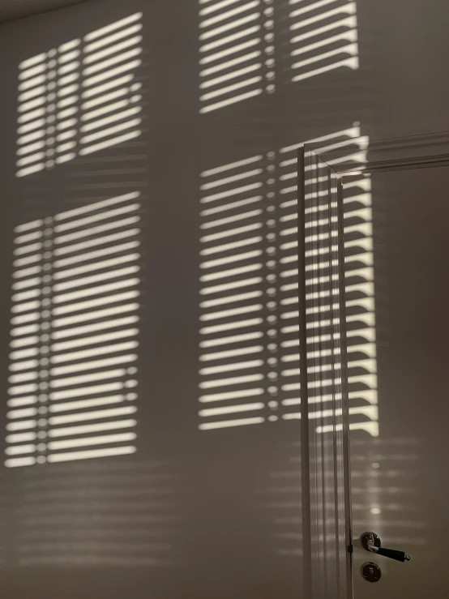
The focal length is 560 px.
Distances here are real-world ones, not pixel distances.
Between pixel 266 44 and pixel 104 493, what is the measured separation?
4.96ft

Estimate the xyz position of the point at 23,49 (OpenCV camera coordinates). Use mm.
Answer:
(-757, -942, 2131)

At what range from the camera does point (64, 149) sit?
2.02 metres

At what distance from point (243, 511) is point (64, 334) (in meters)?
0.83

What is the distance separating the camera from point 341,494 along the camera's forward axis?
153 centimetres

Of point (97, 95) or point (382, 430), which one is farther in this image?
point (97, 95)

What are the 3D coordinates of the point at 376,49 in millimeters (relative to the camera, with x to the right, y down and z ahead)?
(443, -728, 1648)

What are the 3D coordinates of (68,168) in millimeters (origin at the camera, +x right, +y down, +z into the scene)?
(-553, -465, 2002)

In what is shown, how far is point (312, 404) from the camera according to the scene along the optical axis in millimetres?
1579

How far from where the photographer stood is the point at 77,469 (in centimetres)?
185

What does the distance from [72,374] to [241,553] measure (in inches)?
30.9

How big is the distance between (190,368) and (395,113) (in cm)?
96

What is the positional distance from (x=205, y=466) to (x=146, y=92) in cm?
124

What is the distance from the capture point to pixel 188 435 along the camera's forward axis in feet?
5.66

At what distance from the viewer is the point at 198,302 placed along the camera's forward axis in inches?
69.4

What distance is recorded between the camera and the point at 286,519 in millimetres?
1592

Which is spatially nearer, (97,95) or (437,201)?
(437,201)

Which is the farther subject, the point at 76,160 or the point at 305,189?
the point at 76,160

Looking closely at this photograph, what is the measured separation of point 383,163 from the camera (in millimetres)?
1585

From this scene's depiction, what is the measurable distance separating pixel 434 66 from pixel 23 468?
5.91 feet

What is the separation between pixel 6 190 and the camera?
208 centimetres
